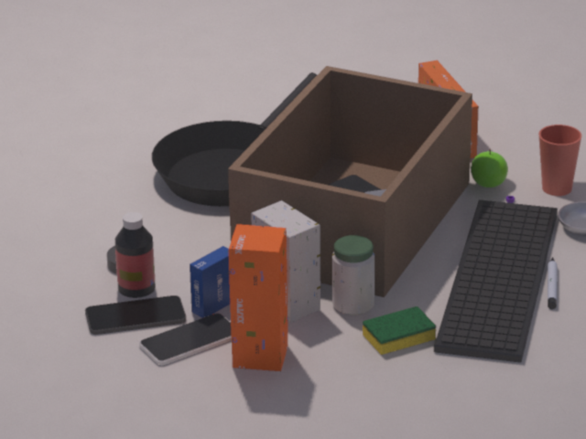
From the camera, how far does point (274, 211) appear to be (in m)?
3.18

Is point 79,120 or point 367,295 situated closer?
point 367,295

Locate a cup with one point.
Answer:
(558, 157)

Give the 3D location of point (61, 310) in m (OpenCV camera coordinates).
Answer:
(-0.352, 0.139, 3.230)

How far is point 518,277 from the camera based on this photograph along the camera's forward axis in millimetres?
3263

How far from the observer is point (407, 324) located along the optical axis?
123.62 inches

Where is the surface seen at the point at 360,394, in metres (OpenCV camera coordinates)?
(0.096, 0.251, 3.033)

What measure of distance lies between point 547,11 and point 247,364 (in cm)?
132.4

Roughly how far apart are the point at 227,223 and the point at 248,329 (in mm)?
422

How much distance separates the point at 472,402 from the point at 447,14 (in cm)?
128.1

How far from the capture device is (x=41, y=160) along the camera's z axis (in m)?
3.63

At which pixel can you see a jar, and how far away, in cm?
(353, 275), 316.5 cm

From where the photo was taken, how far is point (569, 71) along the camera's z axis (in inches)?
153.30

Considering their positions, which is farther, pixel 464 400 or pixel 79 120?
pixel 79 120

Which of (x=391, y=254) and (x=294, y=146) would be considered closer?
(x=391, y=254)

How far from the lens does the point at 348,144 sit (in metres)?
3.59

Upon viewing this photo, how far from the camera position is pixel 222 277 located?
3.20m

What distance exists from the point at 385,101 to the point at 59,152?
22.81 inches

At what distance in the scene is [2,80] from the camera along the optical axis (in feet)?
12.77
